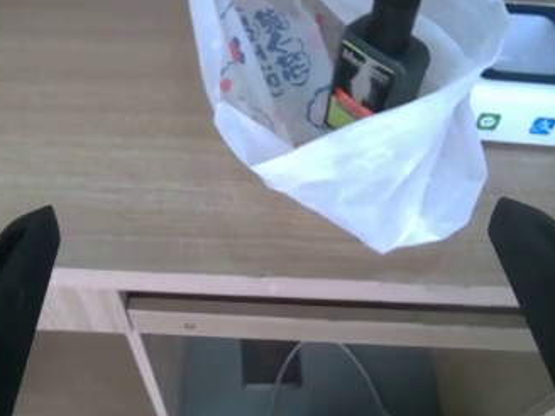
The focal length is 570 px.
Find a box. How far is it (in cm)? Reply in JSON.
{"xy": [530, 93], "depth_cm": 42.4}
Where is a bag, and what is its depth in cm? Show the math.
Location: (386, 175)
Edge pixels: (207, 92), (469, 92)
Apparent size = 469 - 207 = 262 px
Physical size ≈ 16.6 cm
Distance = focal length · physical size / apparent size = 570 · 16.6 / 262 = 36.1 cm
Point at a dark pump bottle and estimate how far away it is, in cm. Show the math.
Location: (383, 58)
Edge pixels: (340, 50), (426, 68)
Apparent size = √((426 - 340)² + (68 - 50)²) = 88 px
Physical size ≈ 6.1 cm
Distance = focal length · physical size / apparent size = 570 · 6.1 / 88 = 39.5 cm
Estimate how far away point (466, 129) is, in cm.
40.8
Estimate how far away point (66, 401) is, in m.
0.939
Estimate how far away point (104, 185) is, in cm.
44.0
